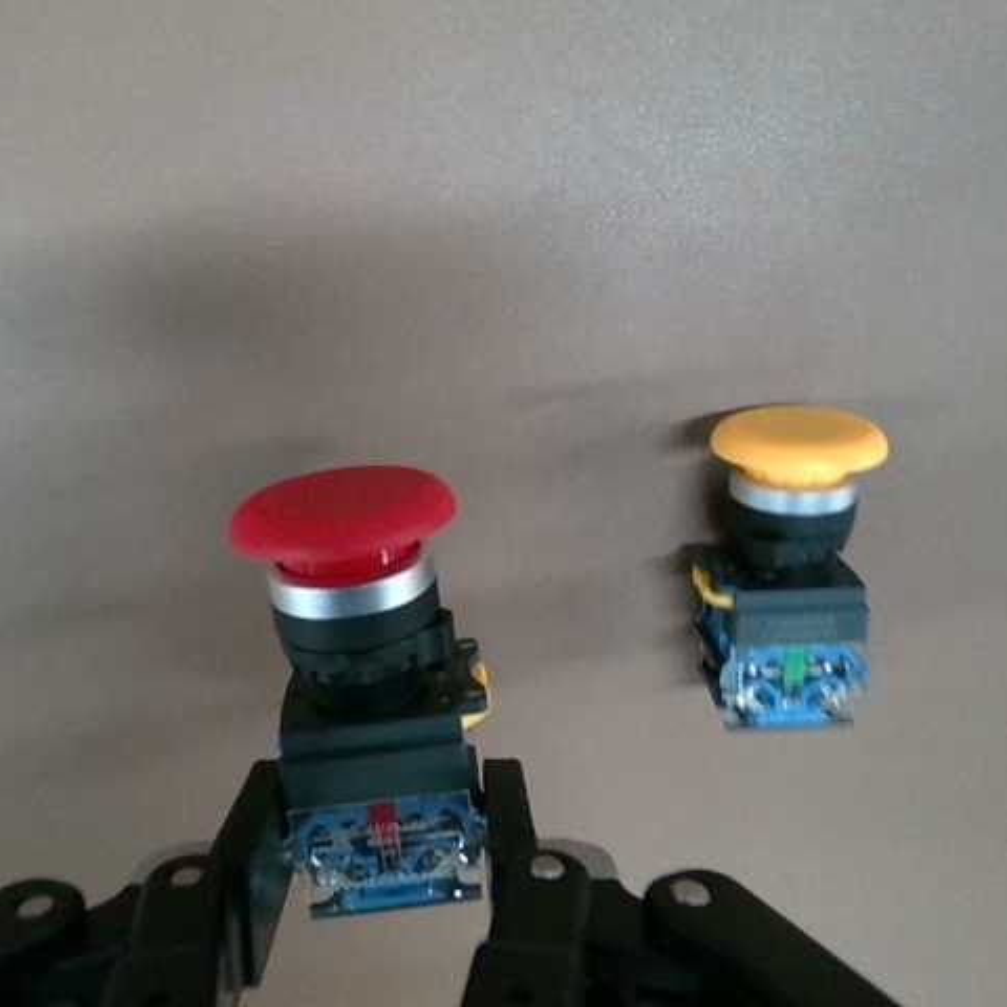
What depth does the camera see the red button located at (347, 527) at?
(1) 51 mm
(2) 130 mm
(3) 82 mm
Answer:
2
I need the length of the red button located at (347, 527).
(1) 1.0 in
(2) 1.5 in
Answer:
2
